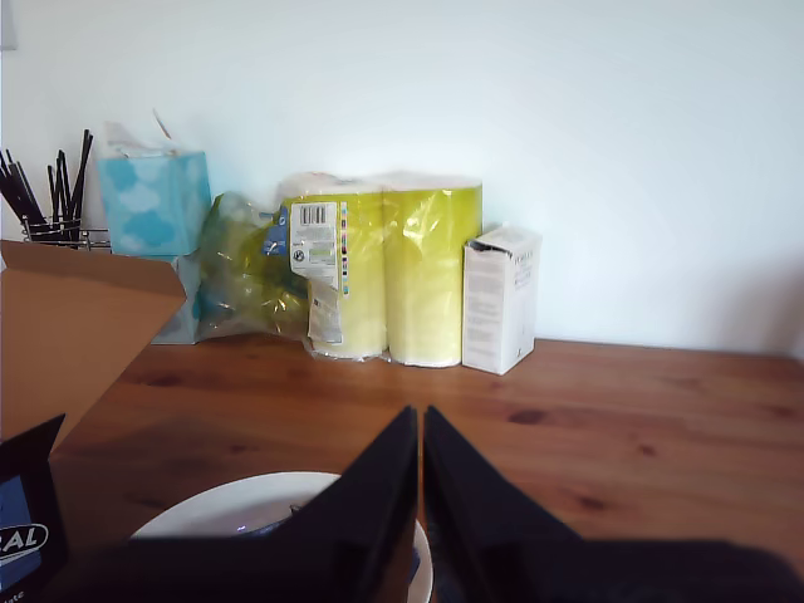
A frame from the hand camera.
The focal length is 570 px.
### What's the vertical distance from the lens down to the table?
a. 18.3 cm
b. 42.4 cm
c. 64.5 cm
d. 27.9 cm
d.

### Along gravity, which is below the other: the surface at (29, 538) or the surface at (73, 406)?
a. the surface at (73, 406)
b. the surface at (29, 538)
b.

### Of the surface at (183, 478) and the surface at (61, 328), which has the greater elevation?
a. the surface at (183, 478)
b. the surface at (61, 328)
b.

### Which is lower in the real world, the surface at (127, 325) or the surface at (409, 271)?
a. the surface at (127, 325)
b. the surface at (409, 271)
b.

